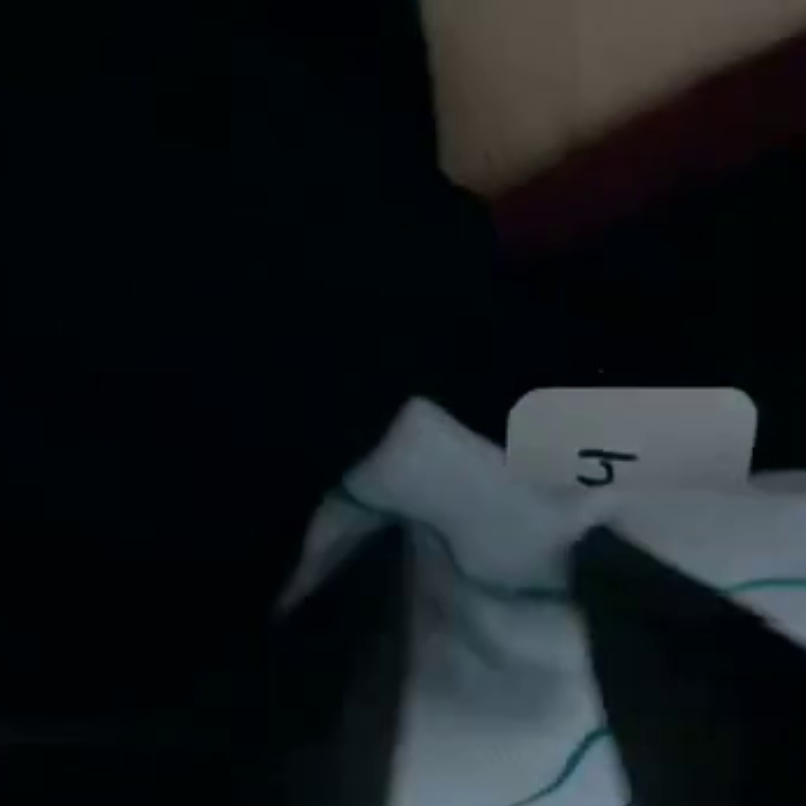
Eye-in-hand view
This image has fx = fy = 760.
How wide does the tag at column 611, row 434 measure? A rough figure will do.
14 millimeters
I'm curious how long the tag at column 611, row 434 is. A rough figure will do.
37 millimeters
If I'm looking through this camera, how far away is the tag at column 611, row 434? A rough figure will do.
114 millimeters
